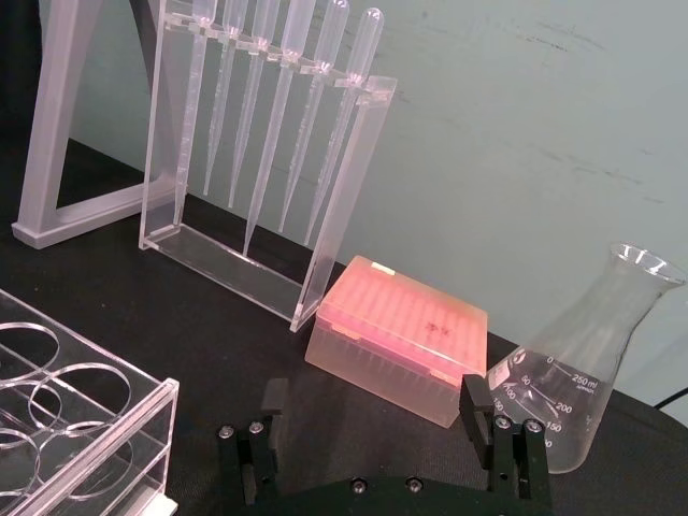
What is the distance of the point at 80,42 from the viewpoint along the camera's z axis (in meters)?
0.27

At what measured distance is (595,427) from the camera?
0.895 ft

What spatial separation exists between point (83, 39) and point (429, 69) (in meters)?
0.46

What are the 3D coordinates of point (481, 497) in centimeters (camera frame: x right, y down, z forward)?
(3.6, 6.3, 11.1)

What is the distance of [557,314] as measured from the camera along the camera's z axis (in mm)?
691

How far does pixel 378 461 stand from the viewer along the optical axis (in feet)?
0.84

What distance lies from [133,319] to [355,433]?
16.7 centimetres

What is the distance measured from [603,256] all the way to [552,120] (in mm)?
220

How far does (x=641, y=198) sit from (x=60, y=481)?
70.0 cm

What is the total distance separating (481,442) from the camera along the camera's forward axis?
14.2 cm

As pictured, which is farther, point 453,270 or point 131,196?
point 453,270

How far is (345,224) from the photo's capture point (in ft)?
1.04

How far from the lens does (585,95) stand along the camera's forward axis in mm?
560

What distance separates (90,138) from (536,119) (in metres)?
0.81

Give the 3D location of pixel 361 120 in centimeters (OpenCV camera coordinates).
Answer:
(1.1, -8.2, 25.2)

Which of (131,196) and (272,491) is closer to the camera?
(272,491)

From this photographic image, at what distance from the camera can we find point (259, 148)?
2.379 ft

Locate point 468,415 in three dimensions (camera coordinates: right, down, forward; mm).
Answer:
(45, 57, 153)

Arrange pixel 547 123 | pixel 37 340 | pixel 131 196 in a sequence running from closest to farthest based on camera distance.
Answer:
pixel 37 340, pixel 131 196, pixel 547 123

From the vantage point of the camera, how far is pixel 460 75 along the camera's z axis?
594 millimetres

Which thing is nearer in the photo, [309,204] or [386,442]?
[386,442]

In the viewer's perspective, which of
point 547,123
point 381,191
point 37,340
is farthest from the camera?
point 381,191

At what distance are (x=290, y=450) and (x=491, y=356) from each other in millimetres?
220
